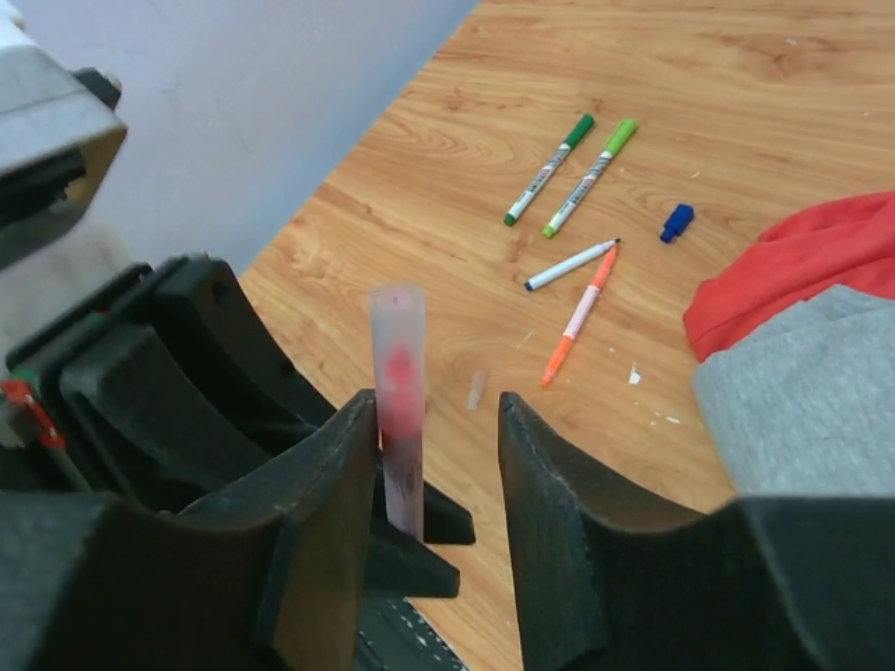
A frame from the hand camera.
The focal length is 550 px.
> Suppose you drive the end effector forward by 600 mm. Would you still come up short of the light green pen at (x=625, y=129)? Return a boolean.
false
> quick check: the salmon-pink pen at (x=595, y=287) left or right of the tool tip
right
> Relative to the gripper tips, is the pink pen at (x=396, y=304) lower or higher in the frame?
higher
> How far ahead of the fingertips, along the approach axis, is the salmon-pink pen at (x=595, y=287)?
22.8 cm
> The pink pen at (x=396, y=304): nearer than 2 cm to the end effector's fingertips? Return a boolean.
false
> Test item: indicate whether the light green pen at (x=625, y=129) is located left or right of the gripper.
right
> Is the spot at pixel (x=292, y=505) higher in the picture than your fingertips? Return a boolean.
false
